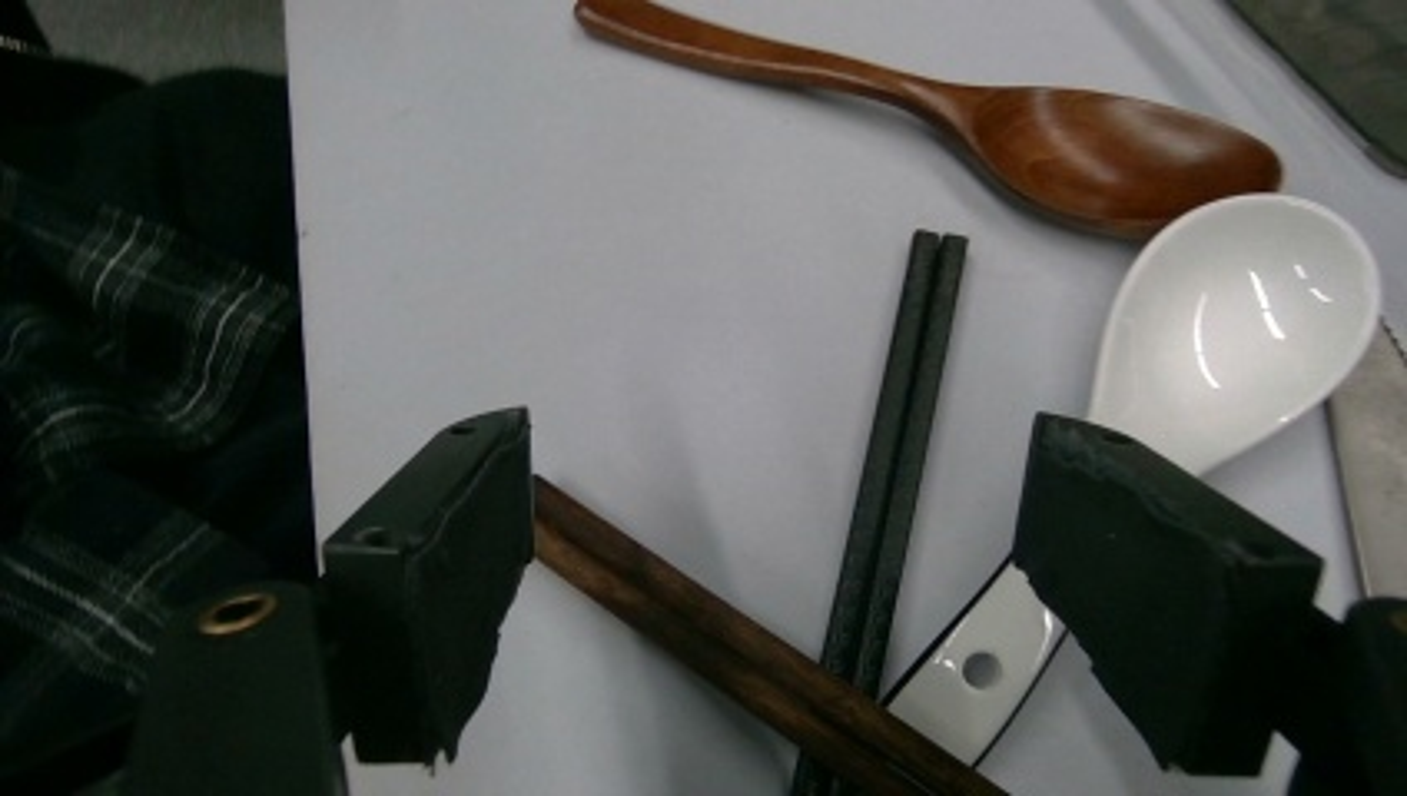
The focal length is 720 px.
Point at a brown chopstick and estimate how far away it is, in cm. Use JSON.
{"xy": [794, 694], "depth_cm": 11.7}
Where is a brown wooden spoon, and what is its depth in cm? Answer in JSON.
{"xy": [1116, 160], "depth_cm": 15.6}
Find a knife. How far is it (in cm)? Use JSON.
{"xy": [1368, 399], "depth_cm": 14.3}
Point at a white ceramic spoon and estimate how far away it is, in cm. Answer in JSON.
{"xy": [1249, 303], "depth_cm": 13.9}
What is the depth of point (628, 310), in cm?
16.5
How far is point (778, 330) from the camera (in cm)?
16.0
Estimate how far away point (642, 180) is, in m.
0.183
